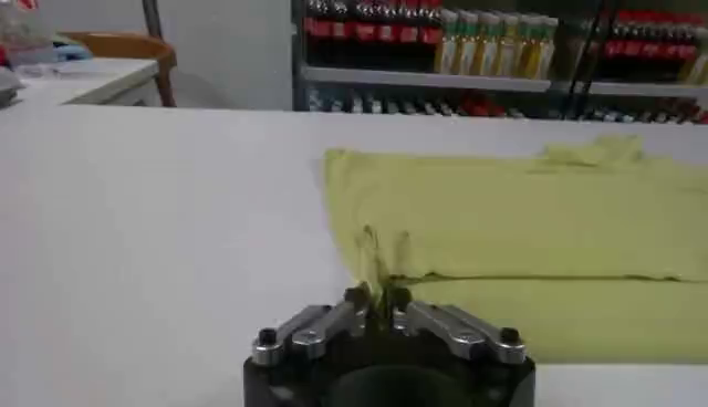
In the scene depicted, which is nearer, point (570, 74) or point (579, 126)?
point (579, 126)

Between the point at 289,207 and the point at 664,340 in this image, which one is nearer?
the point at 664,340

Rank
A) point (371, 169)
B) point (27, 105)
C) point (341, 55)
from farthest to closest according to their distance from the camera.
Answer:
point (341, 55) > point (27, 105) > point (371, 169)

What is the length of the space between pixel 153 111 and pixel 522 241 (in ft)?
1.505

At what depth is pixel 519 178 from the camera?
1.205 feet

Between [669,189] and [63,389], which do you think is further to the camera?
[669,189]

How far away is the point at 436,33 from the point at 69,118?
108.1cm

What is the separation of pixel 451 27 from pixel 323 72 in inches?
17.37

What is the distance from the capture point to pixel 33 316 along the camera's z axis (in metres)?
0.192

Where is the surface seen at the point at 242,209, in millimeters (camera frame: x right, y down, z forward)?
(-90, 1, 291)

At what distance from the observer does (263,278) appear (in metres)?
0.227

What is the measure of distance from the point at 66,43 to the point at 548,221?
0.984 meters

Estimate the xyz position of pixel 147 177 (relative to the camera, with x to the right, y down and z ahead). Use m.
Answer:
(-0.186, -0.027, 0.325)

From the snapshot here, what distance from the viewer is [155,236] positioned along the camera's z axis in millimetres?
255

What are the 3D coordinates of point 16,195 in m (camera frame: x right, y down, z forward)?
(-0.270, -0.010, 0.288)

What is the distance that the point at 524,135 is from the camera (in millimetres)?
475

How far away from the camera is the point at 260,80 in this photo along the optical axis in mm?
1751

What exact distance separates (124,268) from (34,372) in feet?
0.233

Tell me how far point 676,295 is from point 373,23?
112.5 centimetres

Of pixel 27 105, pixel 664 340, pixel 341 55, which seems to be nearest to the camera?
pixel 664 340

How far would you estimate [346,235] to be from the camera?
27.0 cm

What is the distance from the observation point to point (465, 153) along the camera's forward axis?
1.355 ft

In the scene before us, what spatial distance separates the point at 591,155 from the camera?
16.60 inches
